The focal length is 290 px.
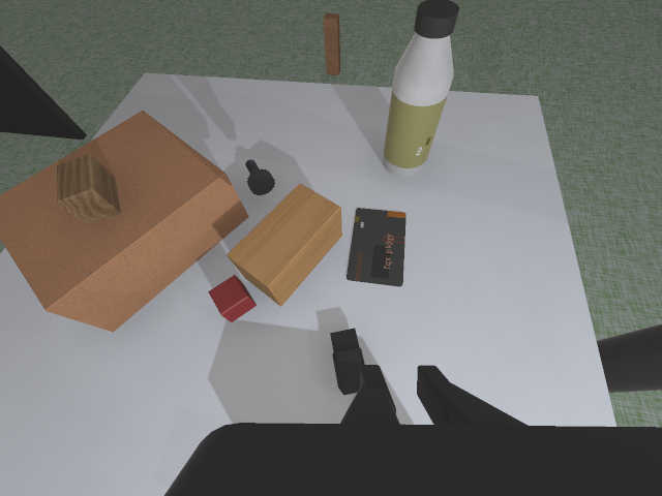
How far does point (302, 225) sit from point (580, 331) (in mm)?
253

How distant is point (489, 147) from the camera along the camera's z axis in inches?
13.89

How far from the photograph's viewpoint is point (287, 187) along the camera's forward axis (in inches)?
13.37

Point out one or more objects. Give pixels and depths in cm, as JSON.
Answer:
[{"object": "bottle", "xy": [420, 89], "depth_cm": 24.4}, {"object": "block", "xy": [289, 243], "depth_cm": 24.4}, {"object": "plug", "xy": [347, 360], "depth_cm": 23.1}, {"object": "box", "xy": [128, 243], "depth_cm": 23.1}, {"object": "card", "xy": [378, 247], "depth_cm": 29.5}, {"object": "bolt", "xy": [259, 179], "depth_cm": 31.3}]

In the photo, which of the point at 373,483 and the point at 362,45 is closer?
the point at 373,483

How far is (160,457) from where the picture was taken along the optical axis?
0.722ft

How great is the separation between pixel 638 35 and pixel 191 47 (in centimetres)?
281.4

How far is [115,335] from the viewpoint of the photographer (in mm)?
267

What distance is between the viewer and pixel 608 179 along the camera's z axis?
49.78 inches

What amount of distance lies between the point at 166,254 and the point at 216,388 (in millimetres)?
124

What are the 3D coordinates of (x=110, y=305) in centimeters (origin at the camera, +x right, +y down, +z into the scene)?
(-18.8, 4.9, 24.7)

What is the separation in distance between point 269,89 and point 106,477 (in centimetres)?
46.6

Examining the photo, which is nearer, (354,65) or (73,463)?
(73,463)

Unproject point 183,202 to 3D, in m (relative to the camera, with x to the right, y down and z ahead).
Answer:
(-0.126, -0.039, 0.248)

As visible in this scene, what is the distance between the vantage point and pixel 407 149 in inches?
11.84

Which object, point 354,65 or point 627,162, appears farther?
point 354,65

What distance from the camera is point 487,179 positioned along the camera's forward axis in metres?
0.330

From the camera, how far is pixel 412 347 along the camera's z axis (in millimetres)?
248
